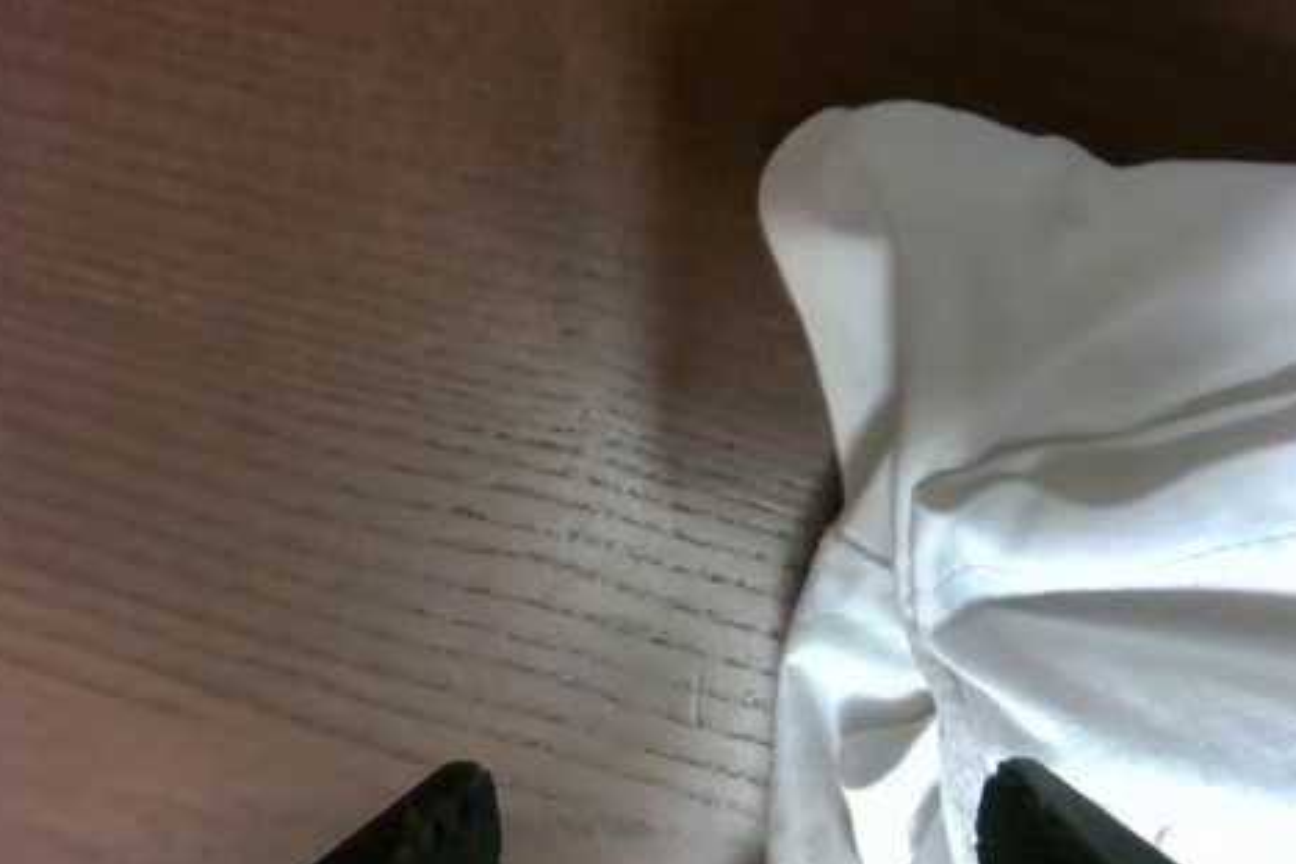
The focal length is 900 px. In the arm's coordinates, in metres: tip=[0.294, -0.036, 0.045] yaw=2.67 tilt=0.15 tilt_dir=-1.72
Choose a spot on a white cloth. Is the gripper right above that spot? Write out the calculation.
White cloth: at (1217, 566)
Where the gripper would land: (753, 585)
Error right in the image ≈ 0.068 m
Error up in the image ≈ 0.011 m
Image right, in the arm's axes = (cos(yaw), sin(yaw)) = (cos(2.67), sin(2.67)) = (-0.891, 0.454)
Image up, in the arm's axes = (-sin(yaw), cos(yaw)) = (-0.454, -0.891)
Move = error right × image right + error up × image up = 0.068 × (-0.891, 0.454) + 0.011 × (-0.454, -0.891) = (-0.066, 0.021) m
Target = tip + move = (0.294, -0.036) + (-0.066, 0.021) = (0.228, -0.015) m
Distance to move = √((-0.066)² + 0.021²) = 0.069 m
Lined up (within 0.02 m)? 0.069 ≥ 0.02, so no
